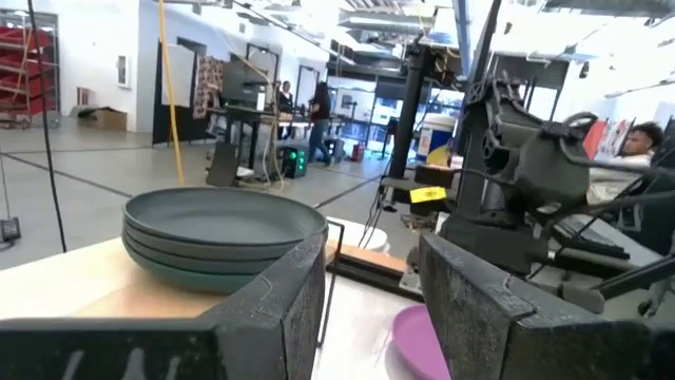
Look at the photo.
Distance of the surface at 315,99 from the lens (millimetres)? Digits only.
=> 5222
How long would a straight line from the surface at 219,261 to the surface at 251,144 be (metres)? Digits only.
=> 4.255
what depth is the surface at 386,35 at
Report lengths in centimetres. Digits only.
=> 520.4
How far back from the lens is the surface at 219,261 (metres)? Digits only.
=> 0.275
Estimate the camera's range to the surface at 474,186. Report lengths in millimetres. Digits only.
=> 590
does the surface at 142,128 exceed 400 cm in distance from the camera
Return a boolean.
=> true
